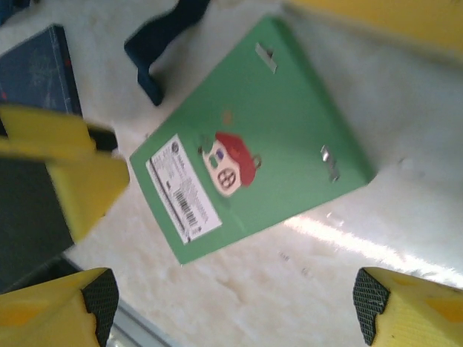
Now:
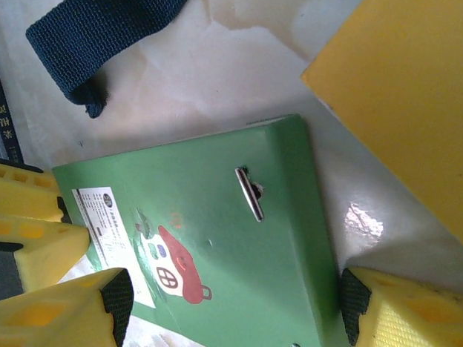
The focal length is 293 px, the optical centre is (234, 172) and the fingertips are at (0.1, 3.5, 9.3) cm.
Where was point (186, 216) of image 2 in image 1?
[233, 107]
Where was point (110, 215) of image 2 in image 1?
[177, 159]
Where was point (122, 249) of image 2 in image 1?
[189, 184]
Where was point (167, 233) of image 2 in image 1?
[221, 134]
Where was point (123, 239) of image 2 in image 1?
[189, 173]
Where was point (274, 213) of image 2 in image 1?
[281, 59]
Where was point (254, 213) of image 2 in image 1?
[272, 69]
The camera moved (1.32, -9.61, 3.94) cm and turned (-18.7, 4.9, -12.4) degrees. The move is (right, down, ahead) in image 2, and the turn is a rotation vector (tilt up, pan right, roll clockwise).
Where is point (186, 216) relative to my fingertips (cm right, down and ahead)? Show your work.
In image 1: (233, 107)
Lens distortion: small
With the camera's turn undone = (233, 107) rotated by (18.7, -4.9, 12.4) degrees = (233, -6)
Shift in y = -6 - 216 = -222 px
Pixels from centre = -6 - 172 = -178 px
Depth = (focal length * move down - pixels from centre * move ahead) / shift = (293 * (-9.61) - (-178) * 3.94) / (-222) = (-2815.73 - (-701.32)) / (-222) = -2114.41 / (-222) = 9.5 cm
Right of the camera = (x - centre x) * depth / focal length = (186 - 234) * 9.5 / 293 = -1.6 cm
Down from the camera = (y - centre y) * depth / focal length = (216 - 172) * 9.5 / 293 = 1.4 cm
From the fingertips = (right, down, depth) - fingertips = (-1.6, 1.4, 9.5) - (0.1, 3.5, 9.3) = (-1.7, -2.1, 0.2) cm
Between the fingers? maybe
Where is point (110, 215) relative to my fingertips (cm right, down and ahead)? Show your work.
In image 1: (177, 159)
Lens distortion: small
With the camera's turn undone = (177, 159) rotated by (18.7, -4.9, 12.4) degrees = (160, 41)
Shift in y = 41 - 215 = -174 px
Pixels from centre = 41 - 172 = -131 px
Depth = (focal length * move down - pixels from centre * move ahead) / shift = (293 * (-9.61) - (-131) * 3.94) / (-174) = (-2815.73 - (-516.14)) / (-174) = -2299.59 / (-174) = 13.2 cm
Right of the camera = (x - centre x) * depth / focal length = (110 - 234) * 13.2 / 293 = -5.6 cm
Down from the camera = (y - centre y) * depth / focal length = (215 - 172) * 13.2 / 293 = 1.9 cm
From the fingertips = (right, down, depth) - fingertips = (-5.6, 1.9, 13.2) - (0.1, 3.5, 9.3) = (-5.7, -1.6, 3.9) cm
Between the fingers? no
